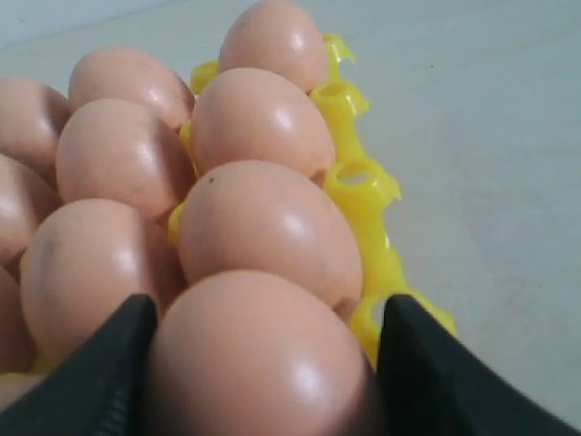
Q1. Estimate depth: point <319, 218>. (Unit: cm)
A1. 13.4 centimeters

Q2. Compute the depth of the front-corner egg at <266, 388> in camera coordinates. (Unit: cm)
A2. 8.9 centimeters

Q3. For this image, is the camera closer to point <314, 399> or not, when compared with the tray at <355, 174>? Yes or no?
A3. yes

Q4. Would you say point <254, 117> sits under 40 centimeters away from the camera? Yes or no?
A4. yes

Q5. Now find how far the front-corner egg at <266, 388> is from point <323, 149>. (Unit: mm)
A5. 87 millimeters

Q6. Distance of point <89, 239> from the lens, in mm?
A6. 139 millimeters

